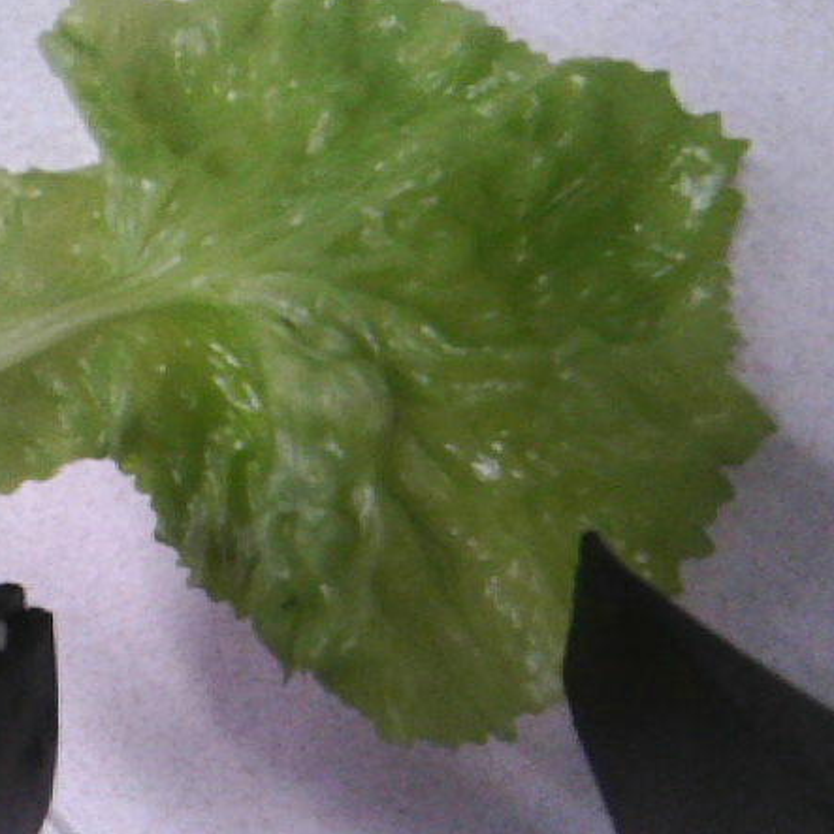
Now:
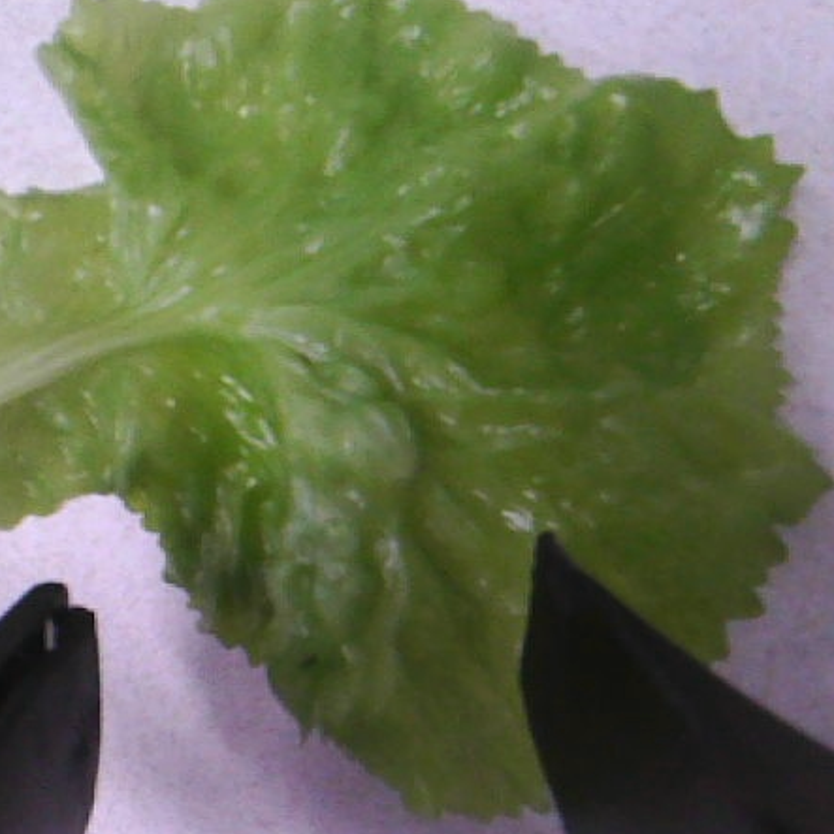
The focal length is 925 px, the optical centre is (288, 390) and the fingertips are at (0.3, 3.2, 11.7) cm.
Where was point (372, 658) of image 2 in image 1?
[349, 596]
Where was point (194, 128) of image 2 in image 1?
[186, 111]
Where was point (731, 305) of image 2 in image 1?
[684, 272]
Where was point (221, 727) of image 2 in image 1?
[208, 678]
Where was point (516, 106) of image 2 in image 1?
[485, 88]
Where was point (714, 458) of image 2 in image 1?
[666, 408]
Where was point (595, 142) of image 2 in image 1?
[556, 119]
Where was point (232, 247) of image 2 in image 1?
[220, 220]
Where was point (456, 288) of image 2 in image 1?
[429, 257]
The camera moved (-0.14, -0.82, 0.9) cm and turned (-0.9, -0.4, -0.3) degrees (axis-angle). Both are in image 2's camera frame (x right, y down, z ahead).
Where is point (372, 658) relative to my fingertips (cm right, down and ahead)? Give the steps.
Same point in image 1: (349, 596)
Lens distortion: small
Without the rotation = (349, 596) rotated by (0.9, 0.4, 0.3) degrees = (354, 581)
Shift in y = 581 - 658 = -77 px
Pixels from centre = 581 - 390 = 191 px
Depth = (focal length * move down - pixels from centre * move ahead) / shift = (925 * (-0.82) - 191 * 0.9) / (-77) = (-758.5 - 171.9) / (-77) = -930.4 / (-77) = 12.1 cm
Right of the camera = (x - centre x) * depth / focal length = (372 - 288) * 12.1 / 925 = 1.1 cm
Down from the camera = (y - centre y) * depth / focal length = (658 - 390) * 12.1 / 925 = 3.5 cm
From the fingertips = (right, down, depth) - fingertips = (1.1, 3.5, 12.1) - (0.3, 3.2, 11.7) = (0.8, 0.3, 0.4) cm
Would the fingertips close on that exact spot? yes
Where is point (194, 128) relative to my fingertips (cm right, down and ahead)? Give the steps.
Same point in image 1: (186, 111)
Lens distortion: small
Without the rotation = (186, 111) rotated by (0.9, 0.4, 0.3) degrees = (194, 95)
Shift in y = 95 - 128 = -33 px
Pixels from centre = 95 - 390 = -295 px
Depth = (focal length * move down - pixels from centre * move ahead) / shift = (925 * (-0.82) - (-295) * 0.9) / (-33) = (-758.5 - (-265.5)) / (-33) = -493 / (-33) = 14.9 cm
Right of the camera = (x - centre x) * depth / focal length = (194 - 288) * 14.9 / 925 = -1.5 cm
Down from the camera = (y - centre y) * depth / focal length = (128 - 390) * 14.9 / 925 = -4.2 cm
From the fingertips = (right, down, depth) - fingertips = (-1.5, -4.2, 14.9) - (0.3, 3.2, 11.7) = (-1.8, -7.4, 3.2) cm
Would the fingertips close on that exact spot? no
